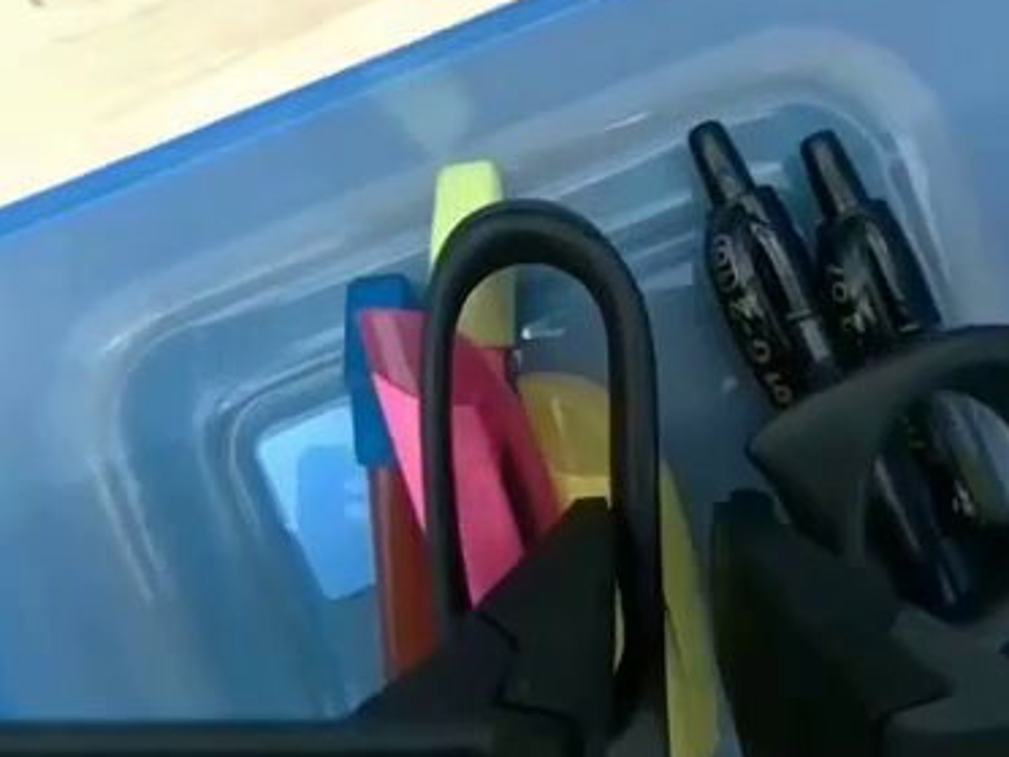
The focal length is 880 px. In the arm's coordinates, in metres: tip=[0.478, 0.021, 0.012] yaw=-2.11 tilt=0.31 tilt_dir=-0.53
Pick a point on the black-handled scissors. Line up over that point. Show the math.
Black-handled scissors: at (627, 389)
Where the gripper would land: (650, 524)
Error right in the picture: about -0.004 m
Error up in the picture: about 0.018 m
Picture right, in the arm's axes = (cos(yaw), sin(yaw)) = (cos(-2.11), sin(-2.11)) = (-0.513, -0.858)
Picture up, in the arm's axes = (-sin(yaw), cos(yaw)) = (0.858, -0.513)
Move = error right * picture right + error up * picture up = -0.004 * (-0.513, -0.858) + 0.018 * (0.858, -0.513) = (0.017, -0.006) m
New position = tip + move = (0.478, 0.021) + (0.017, -0.006) = (0.495, 0.015) m
Distance to move = sqrt(0.017^2 + (-0.006)^2) = 0.018 m
Lined up before the move (within 0.02 m)? 0.018 < 0.02, so yes
